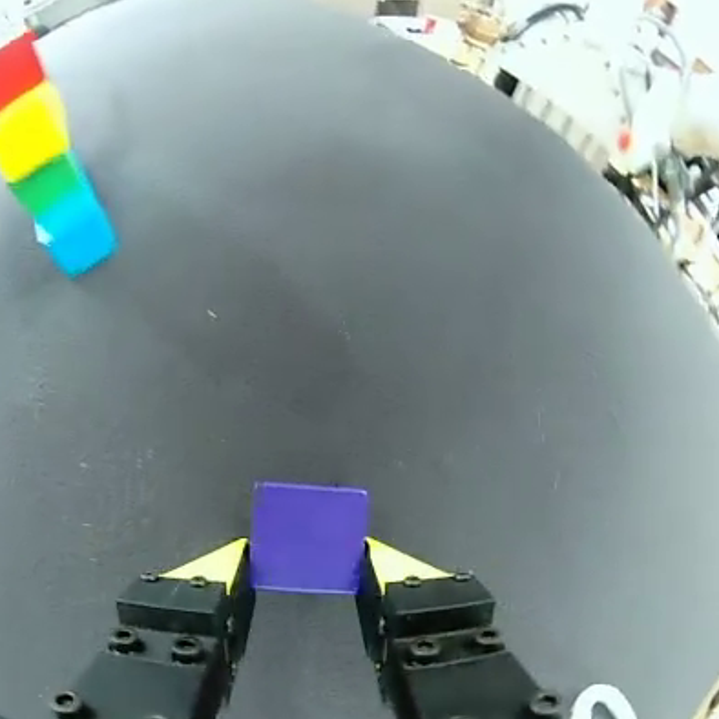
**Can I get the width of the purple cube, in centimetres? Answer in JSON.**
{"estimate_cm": 3.0}

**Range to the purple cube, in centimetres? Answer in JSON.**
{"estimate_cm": 9.4}

